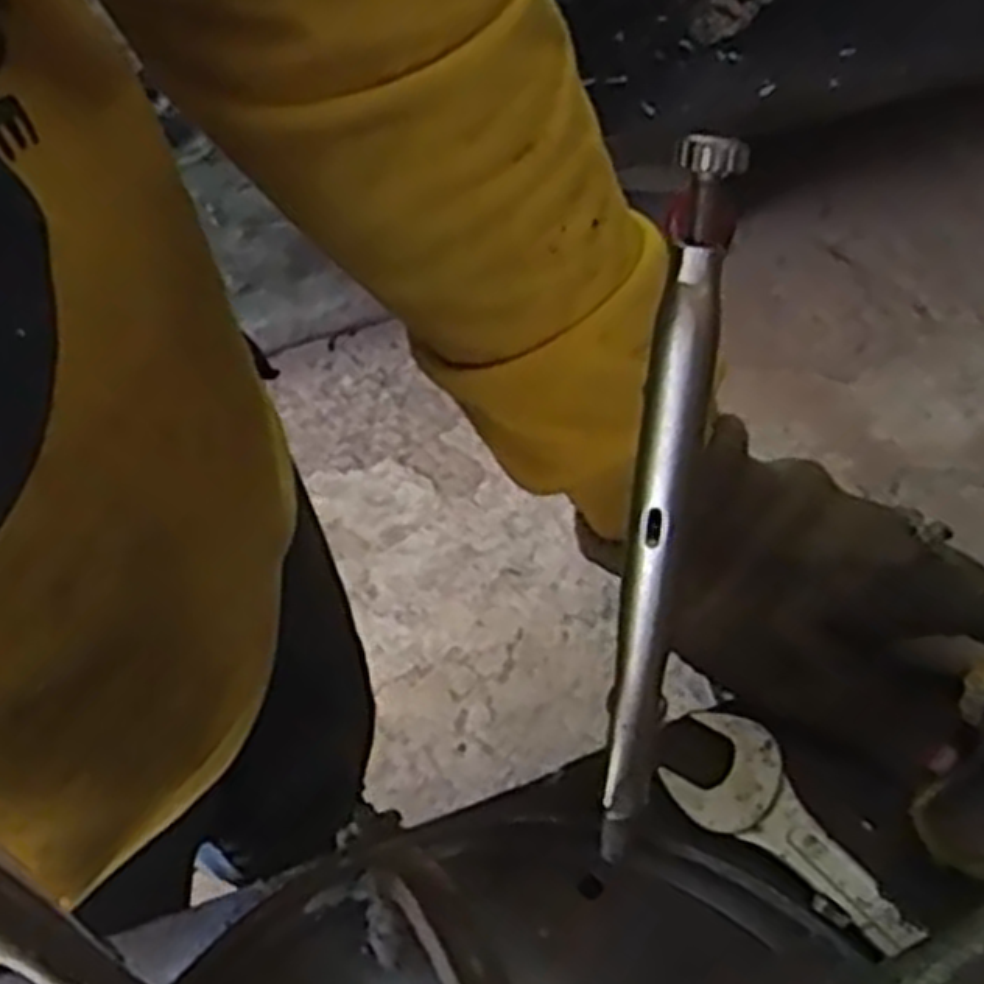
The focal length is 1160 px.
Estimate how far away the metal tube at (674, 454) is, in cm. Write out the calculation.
Opposite edges: (714, 133), (612, 865)
Physical span ≈ 17.3 cm
Span in the image = √((714 - 612)² + (865 - 133)²) = 739 px
Distance from the camera = focal length × physical span / span in the image = 1160 × 17.3 / 739 = 27.2 cm
